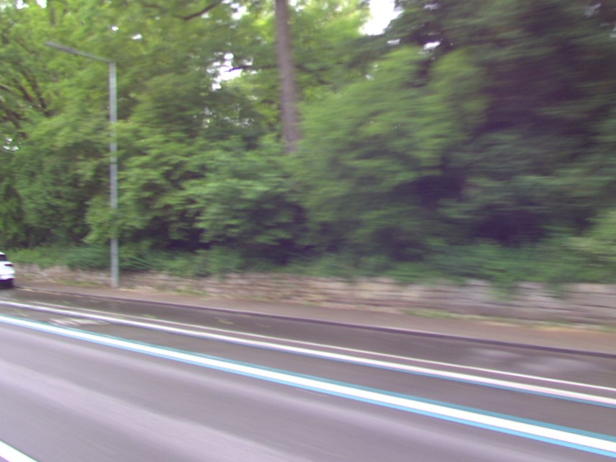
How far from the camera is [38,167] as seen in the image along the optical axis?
1081 inches

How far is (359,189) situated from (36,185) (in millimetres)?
18716

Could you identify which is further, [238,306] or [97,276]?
[97,276]

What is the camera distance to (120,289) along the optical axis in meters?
23.7

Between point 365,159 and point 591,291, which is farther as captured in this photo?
point 365,159

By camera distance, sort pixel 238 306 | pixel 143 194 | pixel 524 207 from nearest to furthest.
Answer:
1. pixel 524 207
2. pixel 238 306
3. pixel 143 194

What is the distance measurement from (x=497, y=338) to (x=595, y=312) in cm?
196

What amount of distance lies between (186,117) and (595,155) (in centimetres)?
1495

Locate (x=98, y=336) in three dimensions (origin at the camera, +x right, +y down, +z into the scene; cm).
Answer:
(-384, 190, 1182)

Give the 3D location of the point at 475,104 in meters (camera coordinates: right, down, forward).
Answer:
(3.48, -2.56, 12.59)

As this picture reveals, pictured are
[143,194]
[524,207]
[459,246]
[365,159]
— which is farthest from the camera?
[143,194]

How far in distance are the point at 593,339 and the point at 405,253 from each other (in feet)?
16.8

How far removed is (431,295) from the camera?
13661 millimetres

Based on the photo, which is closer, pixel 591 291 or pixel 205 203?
pixel 591 291

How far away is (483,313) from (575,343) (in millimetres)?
2834

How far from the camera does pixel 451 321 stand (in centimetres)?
1298

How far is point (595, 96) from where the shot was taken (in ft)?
39.7

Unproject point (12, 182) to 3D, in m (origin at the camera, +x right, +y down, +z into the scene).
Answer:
(-15.34, -2.47, 33.82)

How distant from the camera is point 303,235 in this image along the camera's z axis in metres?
18.2

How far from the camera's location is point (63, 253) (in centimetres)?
2814

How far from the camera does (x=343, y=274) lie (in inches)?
619

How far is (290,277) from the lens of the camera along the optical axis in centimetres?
1724

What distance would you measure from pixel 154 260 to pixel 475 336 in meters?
14.1
